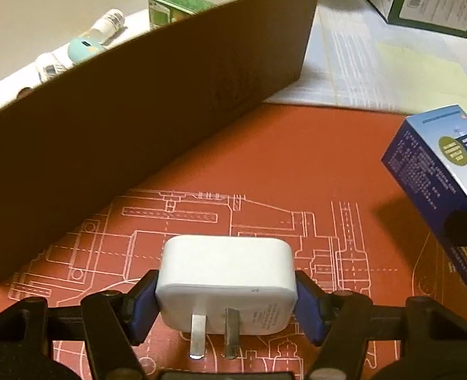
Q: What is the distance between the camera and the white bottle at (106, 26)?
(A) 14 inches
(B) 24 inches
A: (A) 14 inches
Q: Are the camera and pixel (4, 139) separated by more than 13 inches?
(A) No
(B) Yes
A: (A) No
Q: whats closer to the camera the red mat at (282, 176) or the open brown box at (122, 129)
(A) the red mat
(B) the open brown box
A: (B) the open brown box
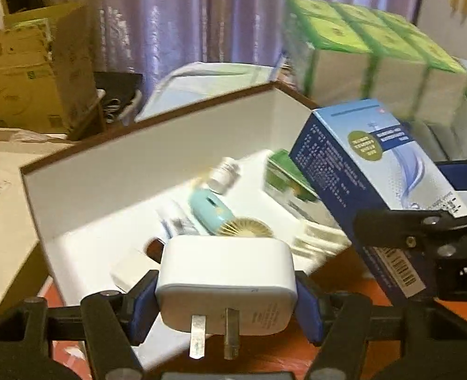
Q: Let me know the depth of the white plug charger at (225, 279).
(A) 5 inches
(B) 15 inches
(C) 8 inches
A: (A) 5 inches
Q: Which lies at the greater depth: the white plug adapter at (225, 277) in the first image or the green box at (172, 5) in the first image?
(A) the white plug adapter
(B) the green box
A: (B) the green box
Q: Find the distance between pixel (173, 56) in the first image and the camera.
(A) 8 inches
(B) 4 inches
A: (A) 8 inches
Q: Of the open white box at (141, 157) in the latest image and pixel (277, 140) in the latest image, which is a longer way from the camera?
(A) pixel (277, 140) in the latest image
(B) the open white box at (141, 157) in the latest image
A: (A) pixel (277, 140) in the latest image
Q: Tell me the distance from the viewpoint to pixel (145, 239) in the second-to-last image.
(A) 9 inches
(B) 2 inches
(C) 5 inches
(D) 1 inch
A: (A) 9 inches
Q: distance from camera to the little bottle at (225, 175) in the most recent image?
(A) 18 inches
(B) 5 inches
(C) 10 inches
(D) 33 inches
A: (A) 18 inches
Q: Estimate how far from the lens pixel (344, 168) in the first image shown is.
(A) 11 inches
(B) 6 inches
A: (A) 11 inches
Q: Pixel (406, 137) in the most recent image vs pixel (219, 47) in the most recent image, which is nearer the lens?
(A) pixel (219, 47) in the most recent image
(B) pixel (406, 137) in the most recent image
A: (B) pixel (406, 137) in the most recent image
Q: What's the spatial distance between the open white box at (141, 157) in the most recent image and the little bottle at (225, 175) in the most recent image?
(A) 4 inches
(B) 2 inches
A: (A) 4 inches
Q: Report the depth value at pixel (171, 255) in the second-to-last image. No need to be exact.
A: 5 inches
